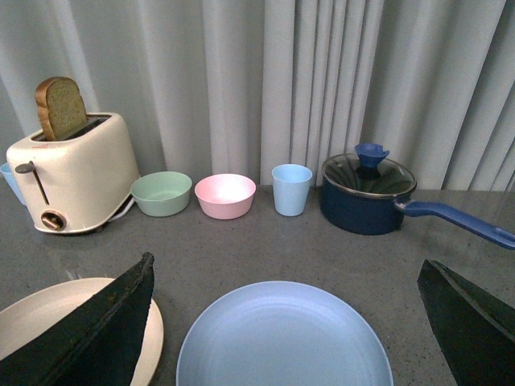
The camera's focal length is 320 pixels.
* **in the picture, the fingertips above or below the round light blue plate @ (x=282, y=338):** above
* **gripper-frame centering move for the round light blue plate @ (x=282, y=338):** right: 1 inch, down: 11 inches
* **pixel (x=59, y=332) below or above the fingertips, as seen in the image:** below
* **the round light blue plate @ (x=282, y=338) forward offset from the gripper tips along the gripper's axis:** 7 inches
